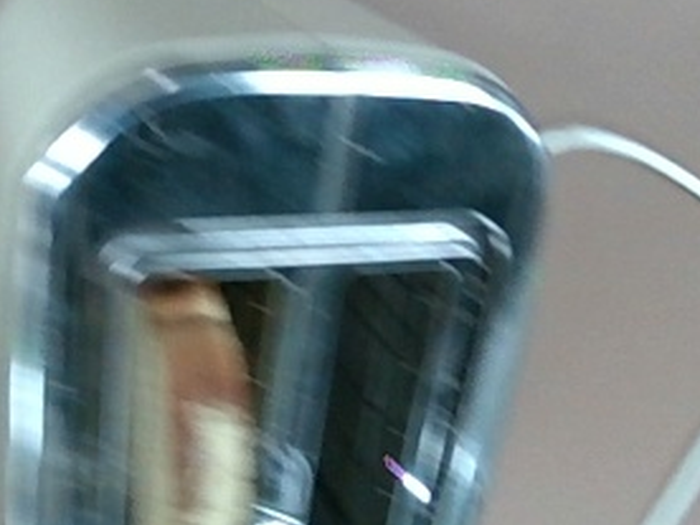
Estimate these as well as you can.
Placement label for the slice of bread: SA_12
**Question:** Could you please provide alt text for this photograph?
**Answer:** A blurred close-up from above of a toaster with a shiny metal top and a slice of bread in one of its slots.

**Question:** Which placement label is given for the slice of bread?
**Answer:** SA_12

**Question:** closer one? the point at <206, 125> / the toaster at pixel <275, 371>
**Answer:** The point at <206, 125>.

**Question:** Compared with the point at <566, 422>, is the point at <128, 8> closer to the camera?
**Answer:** Yes.

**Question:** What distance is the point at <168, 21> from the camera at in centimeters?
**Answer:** 26.2 cm.

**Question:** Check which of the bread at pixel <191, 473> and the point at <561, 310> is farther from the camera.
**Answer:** The point at <561, 310>.

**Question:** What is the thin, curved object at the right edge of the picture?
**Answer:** It is a thin, pale object that resembles a cord.

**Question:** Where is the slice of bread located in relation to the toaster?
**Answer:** The slice of bread is inside a slot of the toaster.

